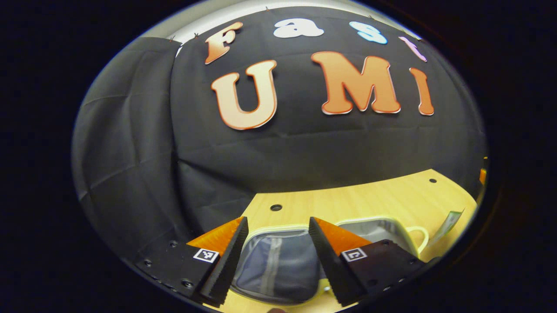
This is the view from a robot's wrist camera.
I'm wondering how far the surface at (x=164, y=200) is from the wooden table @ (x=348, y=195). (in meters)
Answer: 0.956 m
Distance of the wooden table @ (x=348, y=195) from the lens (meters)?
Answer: 0.590 m
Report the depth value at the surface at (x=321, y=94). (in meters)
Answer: 0.484 m
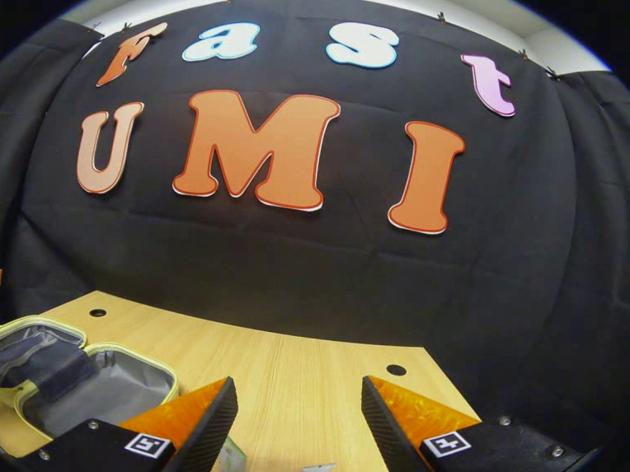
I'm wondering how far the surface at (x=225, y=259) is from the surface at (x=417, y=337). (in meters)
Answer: 0.579 m
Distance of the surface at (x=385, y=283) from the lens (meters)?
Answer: 0.630 m
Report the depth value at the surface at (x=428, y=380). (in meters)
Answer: 0.515 m
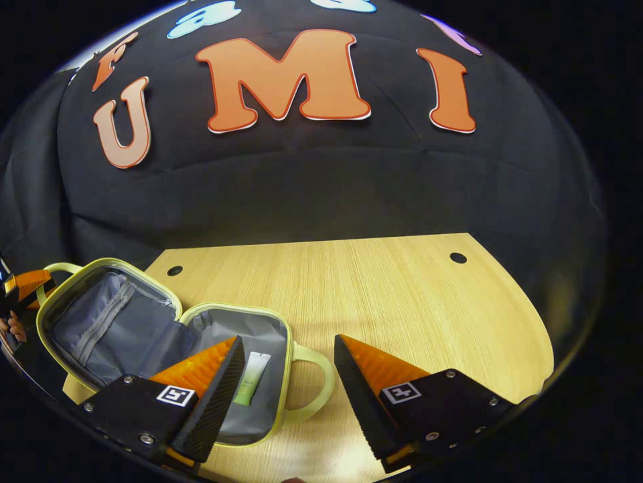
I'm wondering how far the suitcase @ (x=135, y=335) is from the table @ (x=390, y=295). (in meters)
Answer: 0.549 m
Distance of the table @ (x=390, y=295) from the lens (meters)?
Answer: 0.447 m
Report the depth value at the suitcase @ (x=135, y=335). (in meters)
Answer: 0.264 m
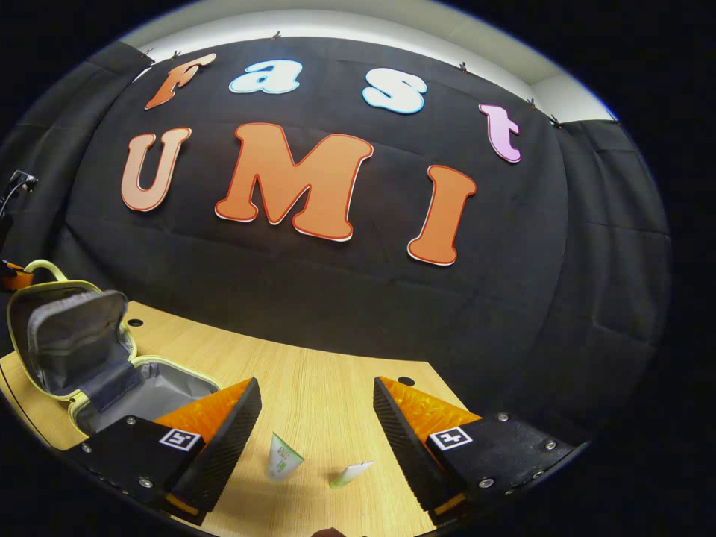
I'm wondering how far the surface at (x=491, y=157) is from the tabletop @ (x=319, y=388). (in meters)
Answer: 0.891 m
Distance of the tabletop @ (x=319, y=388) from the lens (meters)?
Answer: 0.495 m
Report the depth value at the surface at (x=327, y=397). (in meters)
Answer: 0.468 m
